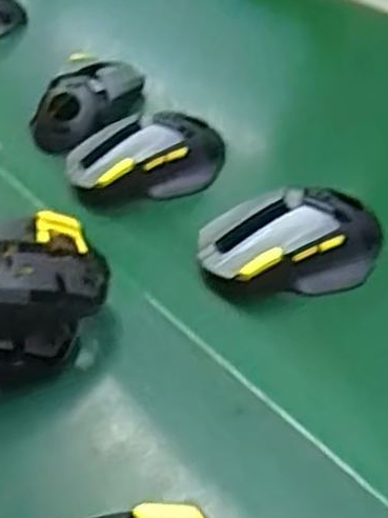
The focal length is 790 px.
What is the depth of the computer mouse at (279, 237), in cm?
49.0
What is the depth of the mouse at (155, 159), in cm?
57.3
